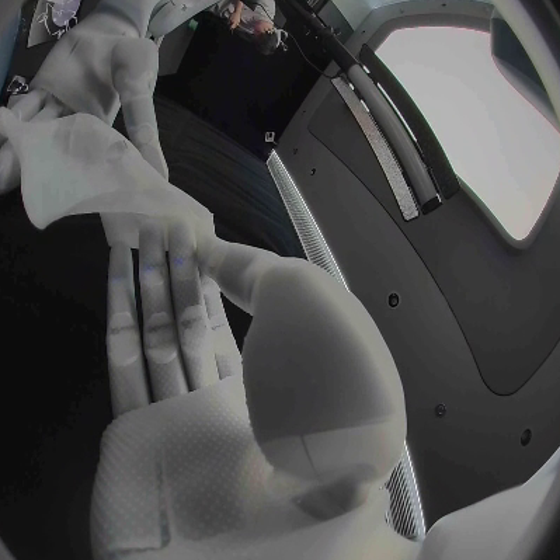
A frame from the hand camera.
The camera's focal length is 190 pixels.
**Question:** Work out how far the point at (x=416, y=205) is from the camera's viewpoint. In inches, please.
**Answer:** 13.0 inches

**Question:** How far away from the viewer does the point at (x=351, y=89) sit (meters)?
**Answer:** 0.381 meters

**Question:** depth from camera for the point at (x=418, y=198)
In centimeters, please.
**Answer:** 32.5 centimeters

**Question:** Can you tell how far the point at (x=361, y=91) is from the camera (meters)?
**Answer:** 0.363 meters

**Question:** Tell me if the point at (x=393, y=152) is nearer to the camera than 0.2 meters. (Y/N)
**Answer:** N

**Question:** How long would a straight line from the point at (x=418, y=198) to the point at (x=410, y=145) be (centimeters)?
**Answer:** 9.4 centimeters

